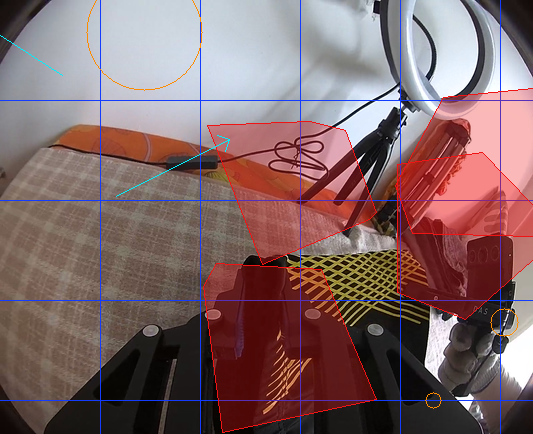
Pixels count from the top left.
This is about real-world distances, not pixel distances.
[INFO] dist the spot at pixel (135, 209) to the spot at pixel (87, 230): 6 cm
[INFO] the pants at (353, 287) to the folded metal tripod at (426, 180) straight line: 32 cm
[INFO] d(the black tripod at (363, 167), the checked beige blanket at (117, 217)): 33 cm
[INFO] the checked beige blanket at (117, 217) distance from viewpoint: 16 cm
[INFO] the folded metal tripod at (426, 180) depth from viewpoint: 31 cm
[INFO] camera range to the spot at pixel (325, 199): 36 cm
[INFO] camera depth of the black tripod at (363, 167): 28 cm
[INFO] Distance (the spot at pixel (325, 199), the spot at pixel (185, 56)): 33 cm
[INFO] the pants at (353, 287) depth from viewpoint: 16 cm
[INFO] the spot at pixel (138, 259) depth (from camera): 15 cm
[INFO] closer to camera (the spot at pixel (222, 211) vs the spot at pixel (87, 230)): the spot at pixel (87, 230)
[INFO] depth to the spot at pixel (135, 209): 18 cm
